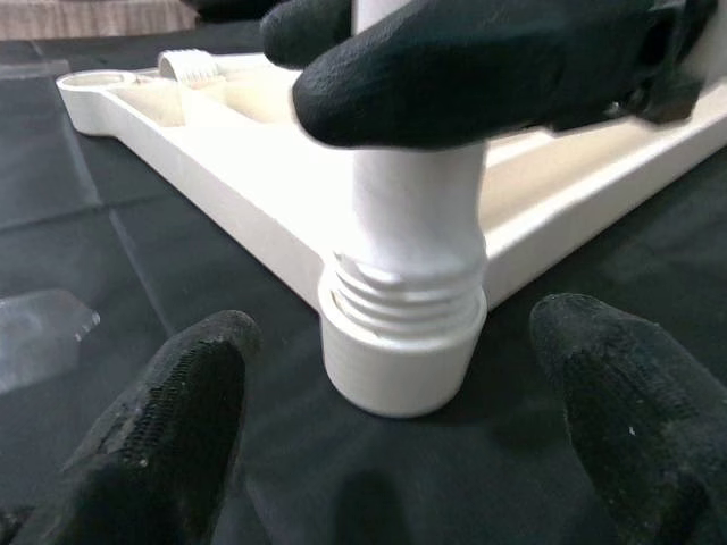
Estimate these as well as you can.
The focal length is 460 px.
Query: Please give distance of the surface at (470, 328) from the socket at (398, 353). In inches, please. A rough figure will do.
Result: 1 inch
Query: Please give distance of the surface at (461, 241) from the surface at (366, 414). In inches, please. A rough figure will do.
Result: 3 inches
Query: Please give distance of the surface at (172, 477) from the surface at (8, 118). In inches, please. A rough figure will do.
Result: 19 inches
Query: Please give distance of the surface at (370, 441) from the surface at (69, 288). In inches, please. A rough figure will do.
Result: 6 inches
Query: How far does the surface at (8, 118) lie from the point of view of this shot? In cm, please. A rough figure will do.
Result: 41 centimeters
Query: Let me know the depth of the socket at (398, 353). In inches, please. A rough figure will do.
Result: 5 inches
